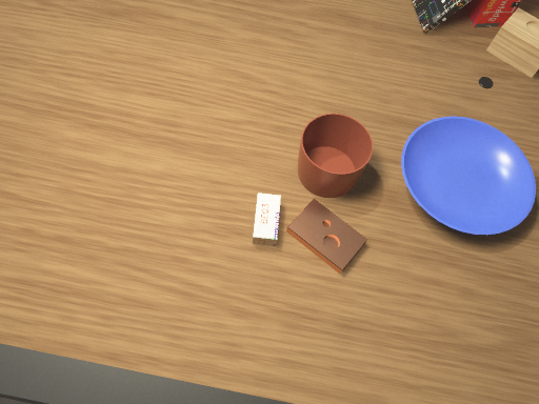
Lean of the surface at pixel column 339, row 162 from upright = 90°
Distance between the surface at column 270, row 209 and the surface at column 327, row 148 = 11.4 centimeters
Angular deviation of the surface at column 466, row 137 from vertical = 53°
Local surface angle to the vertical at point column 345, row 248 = 89°
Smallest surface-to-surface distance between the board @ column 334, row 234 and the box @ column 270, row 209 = 1.0 centimeters
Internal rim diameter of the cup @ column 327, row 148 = 7.2 centimeters
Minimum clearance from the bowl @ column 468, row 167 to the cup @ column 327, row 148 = 4.1 centimeters
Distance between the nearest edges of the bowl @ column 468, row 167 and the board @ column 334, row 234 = 6.5 centimeters
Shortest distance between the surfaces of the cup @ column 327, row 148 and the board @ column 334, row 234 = 0.9 centimeters
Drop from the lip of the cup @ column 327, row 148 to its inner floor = 5.7 centimeters
